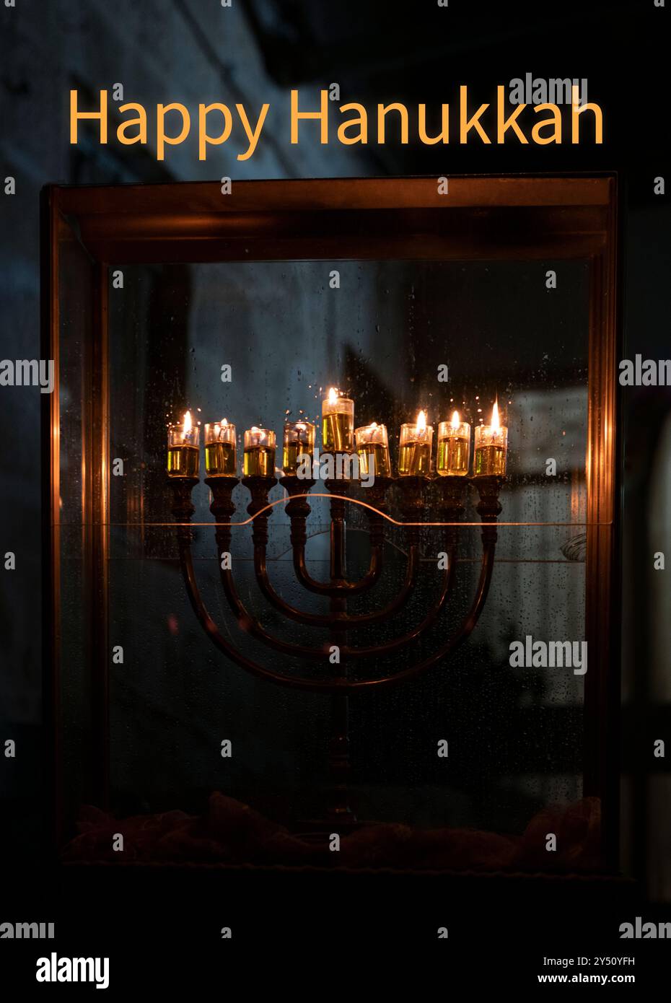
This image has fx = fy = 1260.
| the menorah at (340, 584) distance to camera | 36 in |
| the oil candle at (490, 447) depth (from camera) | 35 in |
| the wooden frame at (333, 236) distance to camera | 38 in |
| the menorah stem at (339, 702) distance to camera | 38 in |
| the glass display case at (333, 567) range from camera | 37 in |
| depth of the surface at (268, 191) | 36 in |
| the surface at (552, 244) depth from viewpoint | 37 in |
